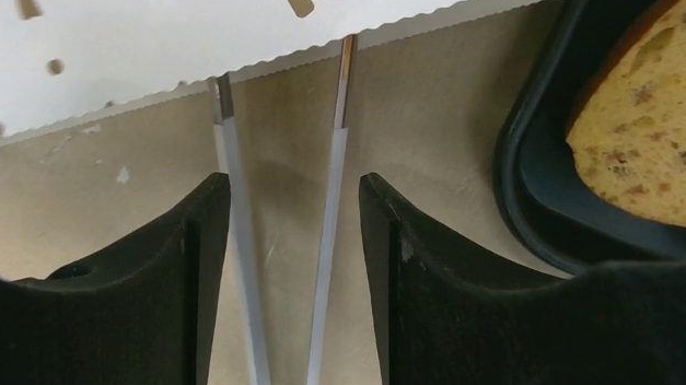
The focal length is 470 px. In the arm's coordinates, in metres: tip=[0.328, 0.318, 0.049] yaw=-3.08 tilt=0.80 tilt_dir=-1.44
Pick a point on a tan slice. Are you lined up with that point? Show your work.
Tan slice: pixel (663, 127)
Where the gripper would land if it went straight down: (302, 165)
Gap right in the image ≈ 0.114 m
Gap up in the image ≈ 0.018 m
Image right, in the arm's axes = (cos(yaw), sin(yaw)) = (cos(-3.08), sin(-3.08)) = (-0.998, -0.062)
Image up, in the arm's axes = (-sin(yaw), cos(yaw)) = (0.062, -0.998)
Move = gap right · image right + gap up · image up = 0.114 · (-0.998, -0.062) + 0.018 · (0.062, -0.998) = (-0.113, -0.025) m
New position = tip + move = (0.328, 0.318) + (-0.113, -0.025) = (0.215, 0.293) m
Distance to move = √((-0.113)² + (-0.025)²) = 0.116 m
Lined up (within 0.02 m)? 0.116 ≥ 0.02, so no
